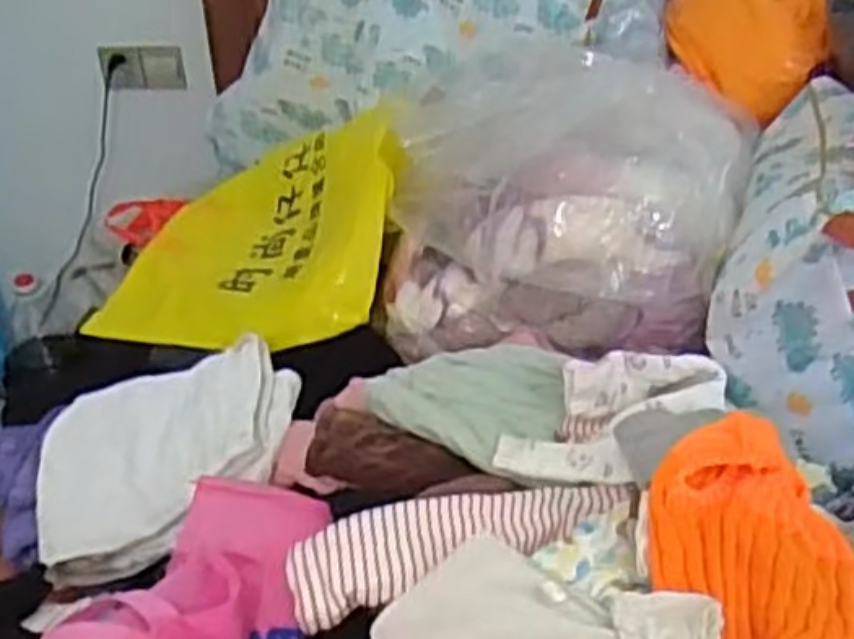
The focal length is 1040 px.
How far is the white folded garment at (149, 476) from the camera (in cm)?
118.6
